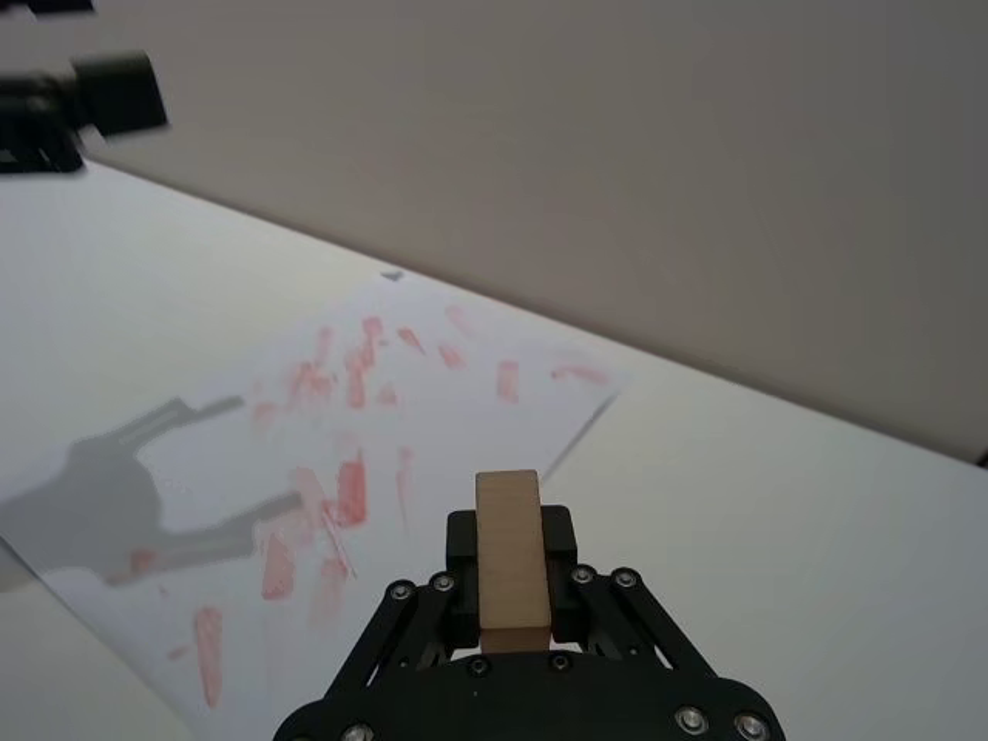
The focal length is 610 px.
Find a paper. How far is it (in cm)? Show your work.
Location: (388, 448)
Edges: (107, 638), (462, 297)
Apparent size = √((462 - 107)² + (638 - 297)²) = 492 px
Actual size ≈ 29.5 cm
Distance from the camera = focal length × actual size / apparent size = 610 × 29.5 / 492 = 36.6 cm
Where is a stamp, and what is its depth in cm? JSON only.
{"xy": [508, 527], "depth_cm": 15.8}
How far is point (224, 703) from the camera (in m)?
0.23
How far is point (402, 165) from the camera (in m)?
0.44
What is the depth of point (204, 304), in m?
0.43
